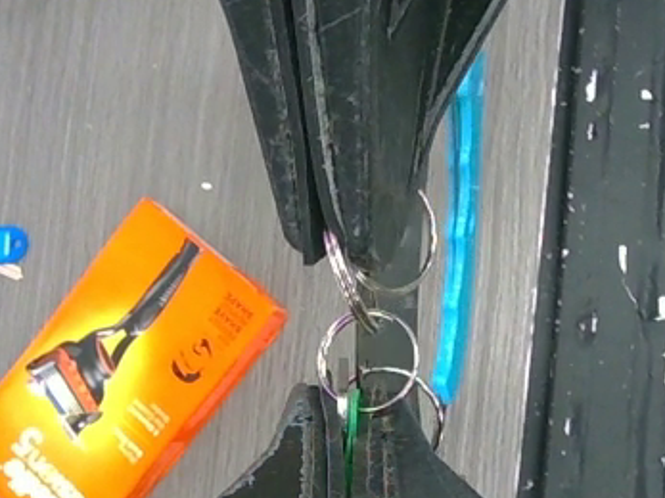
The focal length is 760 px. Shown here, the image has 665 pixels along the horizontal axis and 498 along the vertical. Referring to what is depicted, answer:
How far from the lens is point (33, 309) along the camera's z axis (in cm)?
44.6

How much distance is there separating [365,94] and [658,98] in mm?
338

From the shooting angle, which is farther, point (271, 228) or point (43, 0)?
point (43, 0)

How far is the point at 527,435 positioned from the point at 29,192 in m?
0.320

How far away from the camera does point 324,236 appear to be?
0.128 m

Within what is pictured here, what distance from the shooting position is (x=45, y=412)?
410mm

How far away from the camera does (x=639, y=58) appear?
40.1cm

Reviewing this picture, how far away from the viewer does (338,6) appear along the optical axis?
0.337 feet

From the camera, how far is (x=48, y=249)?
45.1 centimetres

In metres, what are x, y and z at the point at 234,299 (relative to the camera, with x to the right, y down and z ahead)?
(-0.051, 0.027, 0.398)

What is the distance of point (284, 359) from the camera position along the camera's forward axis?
41.0cm

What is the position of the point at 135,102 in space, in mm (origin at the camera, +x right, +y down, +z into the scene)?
(-116, -85, 457)

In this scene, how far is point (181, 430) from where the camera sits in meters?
0.395

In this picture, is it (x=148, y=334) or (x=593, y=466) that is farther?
(x=148, y=334)

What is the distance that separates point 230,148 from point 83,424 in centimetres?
17.3

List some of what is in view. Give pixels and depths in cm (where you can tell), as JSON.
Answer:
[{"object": "orange razor box", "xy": [119, 368], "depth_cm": 40.5}, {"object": "keyring", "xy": [414, 282]}, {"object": "small split rings", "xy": [370, 357]}]

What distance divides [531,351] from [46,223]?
11.37 inches

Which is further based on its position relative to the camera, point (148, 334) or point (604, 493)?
point (148, 334)
